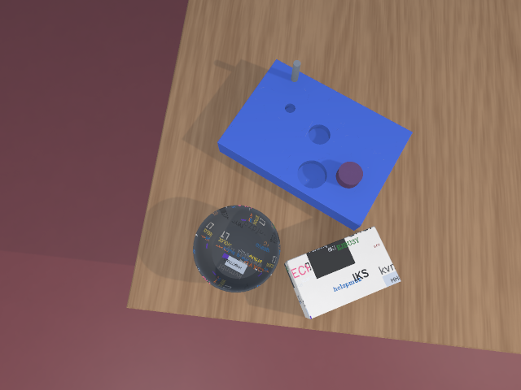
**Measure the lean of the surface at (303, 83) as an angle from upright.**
90°

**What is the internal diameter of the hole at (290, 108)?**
14 millimetres

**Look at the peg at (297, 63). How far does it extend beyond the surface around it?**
36 millimetres

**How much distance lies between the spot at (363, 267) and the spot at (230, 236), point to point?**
167 millimetres

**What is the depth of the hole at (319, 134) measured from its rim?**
11 millimetres

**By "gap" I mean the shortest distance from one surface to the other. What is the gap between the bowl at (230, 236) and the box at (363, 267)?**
9 millimetres

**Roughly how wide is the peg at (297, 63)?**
10 millimetres

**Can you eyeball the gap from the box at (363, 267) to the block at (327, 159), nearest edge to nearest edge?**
7 millimetres

